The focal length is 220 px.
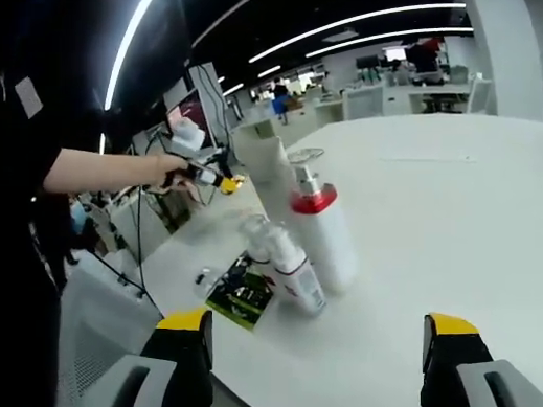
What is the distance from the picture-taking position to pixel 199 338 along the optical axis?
7.8 cm

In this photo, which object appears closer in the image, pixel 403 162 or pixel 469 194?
pixel 469 194

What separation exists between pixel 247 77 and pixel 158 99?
16.375 feet

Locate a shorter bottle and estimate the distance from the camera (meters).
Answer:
[294,269], 0.194 meters

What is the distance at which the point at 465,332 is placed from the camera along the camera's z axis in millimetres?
54

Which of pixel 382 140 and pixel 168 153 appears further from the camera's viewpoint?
pixel 382 140

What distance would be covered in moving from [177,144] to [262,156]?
0.283 metres

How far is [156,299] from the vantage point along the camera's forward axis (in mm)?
367

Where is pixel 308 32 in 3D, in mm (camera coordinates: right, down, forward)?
(631, -3894, 3847)

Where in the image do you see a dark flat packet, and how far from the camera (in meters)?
[242, 294], 0.300 meters

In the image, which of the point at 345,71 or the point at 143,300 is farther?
the point at 345,71

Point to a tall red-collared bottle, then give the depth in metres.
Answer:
(321,229), 0.197 metres

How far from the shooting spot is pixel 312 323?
0.218 m

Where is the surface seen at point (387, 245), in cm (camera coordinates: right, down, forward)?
(16.0, 5.8, 27.1)

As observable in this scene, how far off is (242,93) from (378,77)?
3288mm

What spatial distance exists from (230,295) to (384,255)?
0.750ft

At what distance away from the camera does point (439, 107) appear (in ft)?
6.954

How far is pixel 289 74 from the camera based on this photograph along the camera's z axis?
4789 millimetres

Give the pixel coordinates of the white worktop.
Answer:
[505, 225]

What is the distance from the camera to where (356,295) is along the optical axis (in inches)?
8.93

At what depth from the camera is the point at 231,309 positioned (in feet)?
0.929
